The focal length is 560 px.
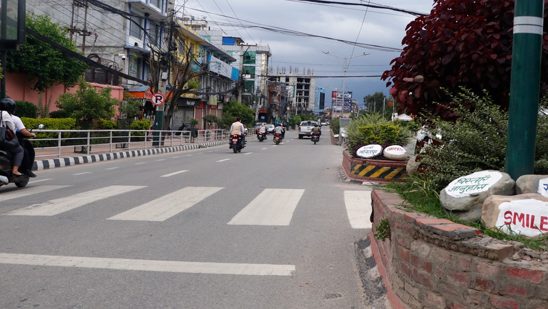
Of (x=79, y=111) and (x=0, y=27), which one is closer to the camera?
(x=0, y=27)

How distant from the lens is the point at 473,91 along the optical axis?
17.1 ft

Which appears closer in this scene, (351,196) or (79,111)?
(351,196)

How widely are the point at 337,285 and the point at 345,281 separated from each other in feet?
0.57

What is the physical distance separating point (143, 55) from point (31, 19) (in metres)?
13.5

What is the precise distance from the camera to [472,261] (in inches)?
123

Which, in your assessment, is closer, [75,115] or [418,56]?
[418,56]

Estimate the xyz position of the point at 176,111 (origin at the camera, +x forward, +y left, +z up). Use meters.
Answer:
(56.02, 9.70, 4.28)

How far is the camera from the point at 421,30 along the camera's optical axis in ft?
18.1

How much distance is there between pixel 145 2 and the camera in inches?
1662

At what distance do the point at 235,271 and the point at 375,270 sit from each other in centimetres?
126

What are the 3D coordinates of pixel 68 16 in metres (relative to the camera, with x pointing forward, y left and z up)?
(41.23, 15.06, 10.12)

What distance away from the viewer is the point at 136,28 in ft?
140

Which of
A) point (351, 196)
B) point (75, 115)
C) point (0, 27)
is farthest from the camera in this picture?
point (75, 115)

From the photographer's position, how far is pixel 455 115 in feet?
17.2

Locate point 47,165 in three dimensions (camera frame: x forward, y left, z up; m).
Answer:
(16.46, 6.57, -0.30)

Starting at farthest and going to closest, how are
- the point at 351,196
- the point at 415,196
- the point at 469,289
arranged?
the point at 351,196 → the point at 415,196 → the point at 469,289

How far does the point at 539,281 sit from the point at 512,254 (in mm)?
216

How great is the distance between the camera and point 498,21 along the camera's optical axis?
16.5ft

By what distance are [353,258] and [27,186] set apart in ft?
25.1

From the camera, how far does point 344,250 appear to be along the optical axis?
20.0ft

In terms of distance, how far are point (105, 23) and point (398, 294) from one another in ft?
135

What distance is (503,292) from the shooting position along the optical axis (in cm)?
298
